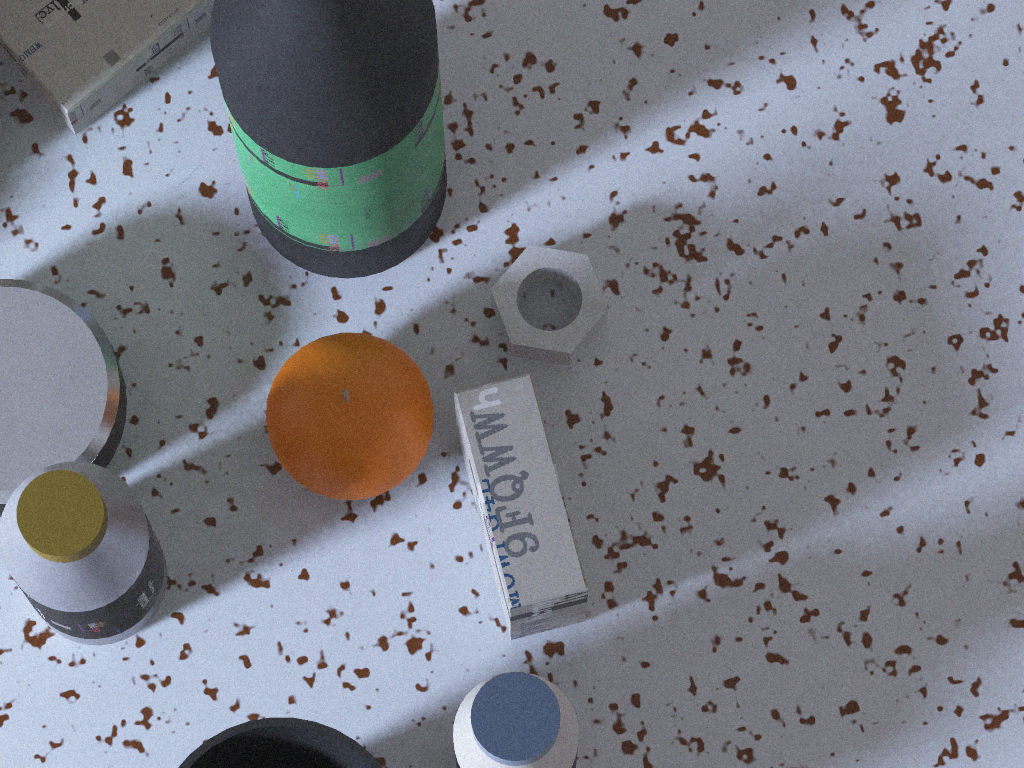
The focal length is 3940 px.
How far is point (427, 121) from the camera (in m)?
1.364
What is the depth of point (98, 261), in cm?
149.4
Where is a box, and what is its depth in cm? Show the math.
Location: (521, 506)
Edge pixels: (479, 517), (563, 495)
Size in the image = √((563 - 479)² + (517 - 495)²) = 87 px
Actual size ≈ 3.1 cm
Depth = focal length × actual size / size in the image = 3940 × 3.1 / 87 = 140.4 cm
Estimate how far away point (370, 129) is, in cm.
131.4
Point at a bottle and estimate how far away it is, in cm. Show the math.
Location: (515, 725)
Edge pixels: (455, 720), (576, 720)
Size in the image = 576 - 455 = 121 px
Actual size ≈ 4.1 cm
Depth = focal length × actual size / size in the image = 3940 × 4.1 / 121 = 133.5 cm
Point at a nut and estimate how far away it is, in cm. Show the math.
Location: (559, 271)
Edge pixels: (491, 295), (607, 314)
Size in the image = √((607 - 491)² + (314 - 295)²) = 118 px
Actual size ≈ 4.4 cm
Depth = focal length × actual size / size in the image = 3940 × 4.4 / 118 = 146.9 cm
